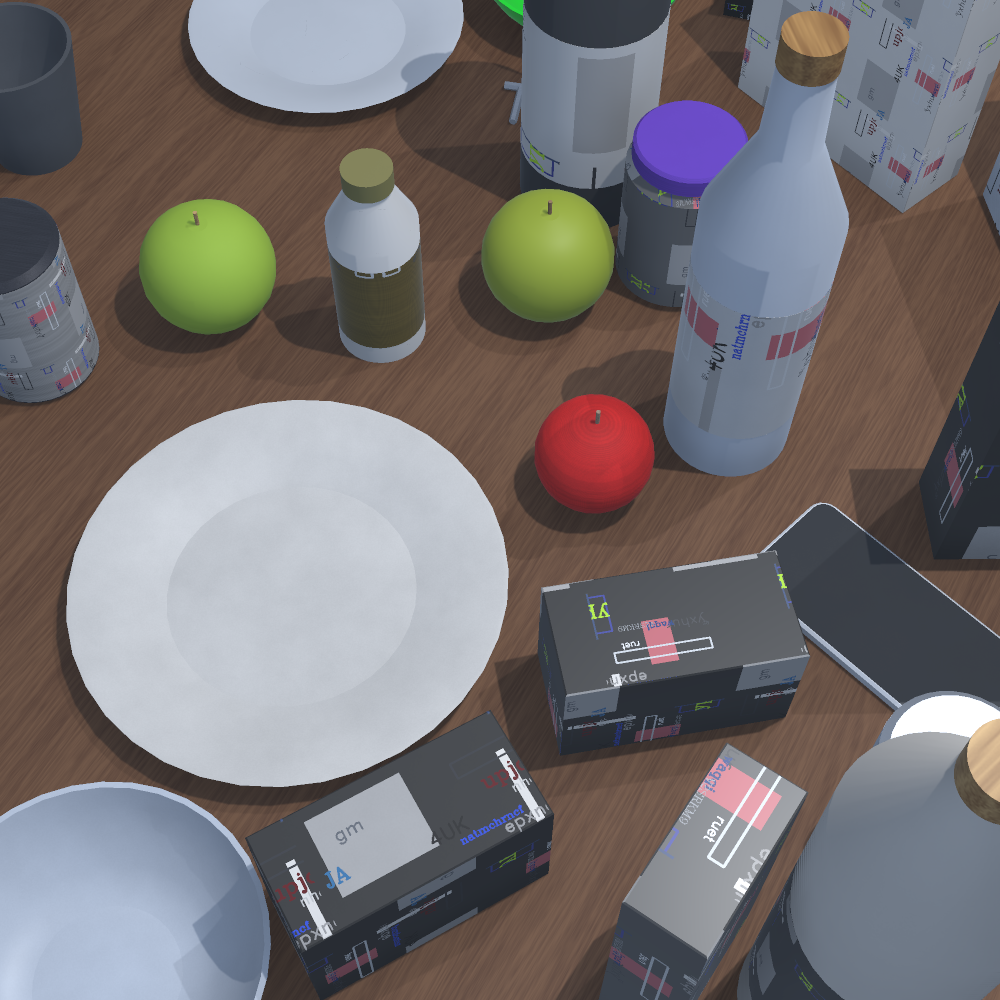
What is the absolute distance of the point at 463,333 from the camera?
37.38 inches

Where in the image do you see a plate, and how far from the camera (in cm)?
(287, 593), 84.4 cm

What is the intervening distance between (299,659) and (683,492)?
24.7 cm

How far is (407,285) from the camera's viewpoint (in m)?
0.89

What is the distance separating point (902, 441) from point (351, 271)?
0.35m

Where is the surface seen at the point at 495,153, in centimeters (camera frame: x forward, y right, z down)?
(103.4, -0.3, -24.1)

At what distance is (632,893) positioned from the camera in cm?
58.4

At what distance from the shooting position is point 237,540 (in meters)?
0.86

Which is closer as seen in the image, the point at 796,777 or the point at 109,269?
the point at 796,777

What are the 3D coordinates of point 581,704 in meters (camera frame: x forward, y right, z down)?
(0.744, 0.041, 0.102)

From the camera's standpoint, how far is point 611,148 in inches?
36.79

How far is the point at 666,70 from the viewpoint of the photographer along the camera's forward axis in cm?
107.9

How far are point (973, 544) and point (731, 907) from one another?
1.141ft

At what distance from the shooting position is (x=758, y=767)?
2.007ft

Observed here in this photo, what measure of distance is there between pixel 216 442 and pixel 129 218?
21.0 cm

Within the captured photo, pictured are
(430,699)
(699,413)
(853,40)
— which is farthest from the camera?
(853,40)

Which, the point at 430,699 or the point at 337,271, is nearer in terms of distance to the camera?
the point at 430,699

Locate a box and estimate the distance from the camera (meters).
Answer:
(669, 651), 0.745 meters

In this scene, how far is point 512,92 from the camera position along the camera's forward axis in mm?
1066
